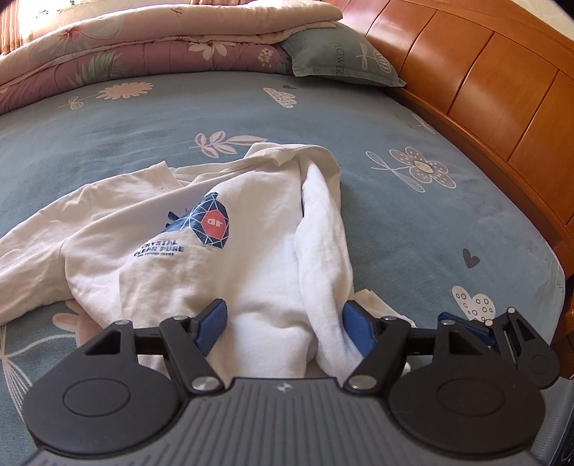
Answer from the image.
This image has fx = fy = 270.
Question: Distance from the surface at [453, 395] to the surface at [199, 179]? In millimeters, please.
Answer: 304 millimetres

Question: distance from camera to the surface at [417, 336]? In millimeters, please.
Answer: 84 millimetres

Question: If you measured straight from the surface at [417, 336] to the surface at [303, 392] with a ruler, what would you get? In millimeters, please.
Answer: 52 millimetres

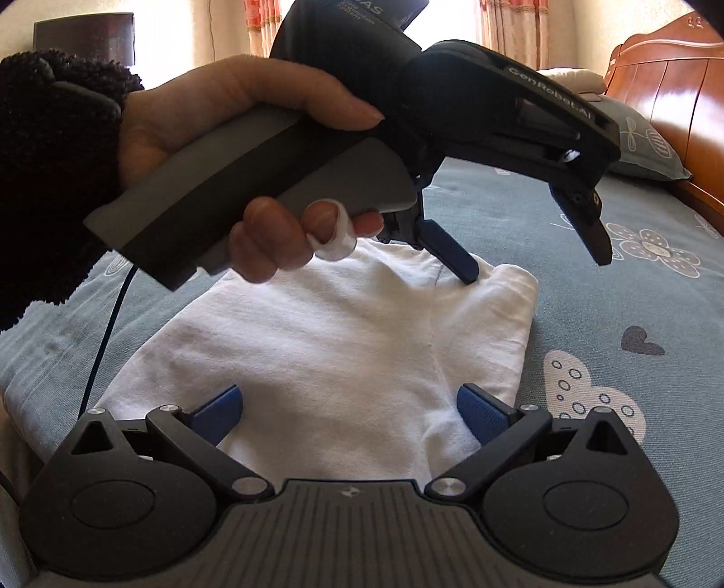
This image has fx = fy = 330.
Question: Distance from the surface at [590, 348] to the surface at [170, 312]? In millimeters, please.
Answer: 328 millimetres

Question: distance from camera to the surface at [590, 348]? In millimeters, please.
Answer: 187 millimetres

Question: If you measured straight from the surface at [340, 32] to the surface at [472, 463] with a ruler, what would you get? In millimeters, please.
Answer: 140 millimetres

